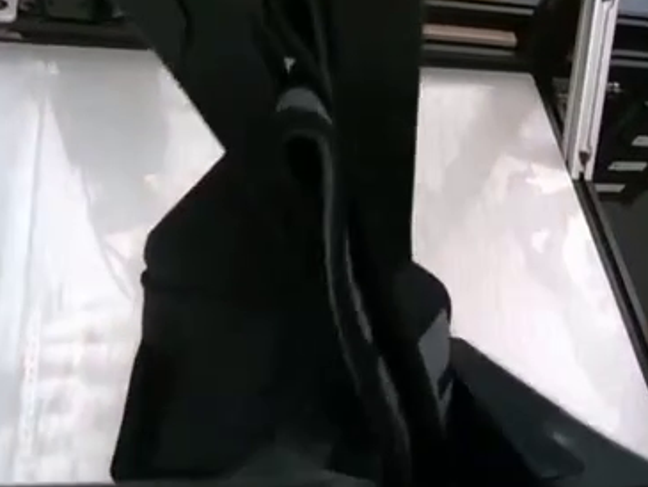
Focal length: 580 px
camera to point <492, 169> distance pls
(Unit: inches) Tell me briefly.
Approximately 17.1 in.
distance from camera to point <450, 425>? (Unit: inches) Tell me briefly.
Point <450, 425> sits about 3.6 in away.
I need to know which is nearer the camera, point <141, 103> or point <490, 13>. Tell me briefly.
That's point <141, 103>.
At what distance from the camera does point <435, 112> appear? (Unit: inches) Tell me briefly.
It's about 17.9 in away.
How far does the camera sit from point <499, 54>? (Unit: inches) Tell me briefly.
Roughly 19.0 in.
